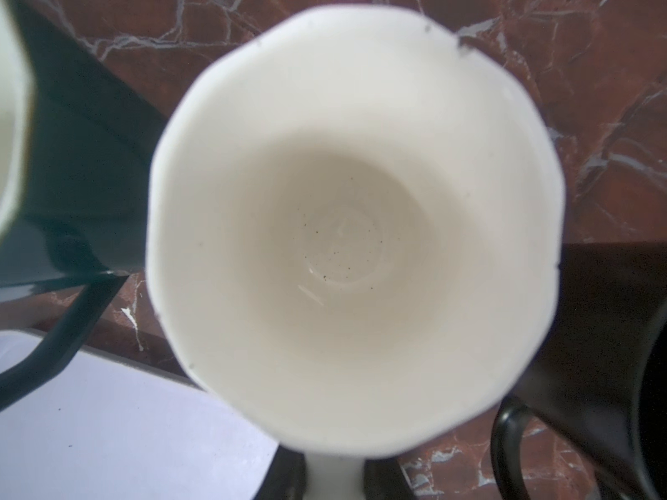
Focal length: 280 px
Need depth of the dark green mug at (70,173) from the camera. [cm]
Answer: 6.5
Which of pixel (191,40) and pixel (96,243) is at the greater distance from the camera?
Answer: pixel (191,40)
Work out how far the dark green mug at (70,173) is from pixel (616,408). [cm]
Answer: 14.9
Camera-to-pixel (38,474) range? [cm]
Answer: 16.8
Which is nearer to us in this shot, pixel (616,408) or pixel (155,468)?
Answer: pixel (616,408)
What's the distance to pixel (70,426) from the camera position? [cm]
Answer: 16.7
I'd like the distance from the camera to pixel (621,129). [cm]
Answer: 16.8
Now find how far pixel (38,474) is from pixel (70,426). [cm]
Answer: 3.5
